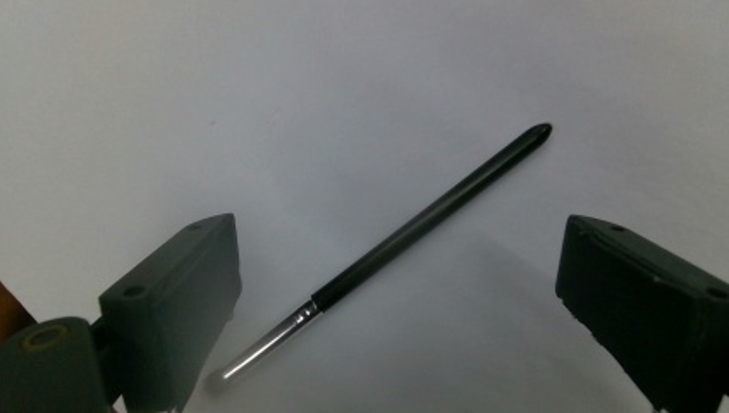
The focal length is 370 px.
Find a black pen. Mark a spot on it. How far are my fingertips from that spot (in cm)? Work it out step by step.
Where the fingertips would meet: pixel (393, 227), depth ≈ 11.2 cm
Black pen: pixel (430, 214), depth ≈ 13.2 cm
Forward = object depth − fingertip depth = 13.2 − 11.2 = 2.0 cm
Right of the fingertips ≈ 1.5 cm
Down from the fingertips ≈ -0.3 cm
Distance = √(forward² + right² + down²) = √(2.0² + 1.5² + (-0.3)²) = 2.5 cm
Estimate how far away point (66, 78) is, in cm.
16.2
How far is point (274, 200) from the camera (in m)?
0.14
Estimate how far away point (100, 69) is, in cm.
16.1
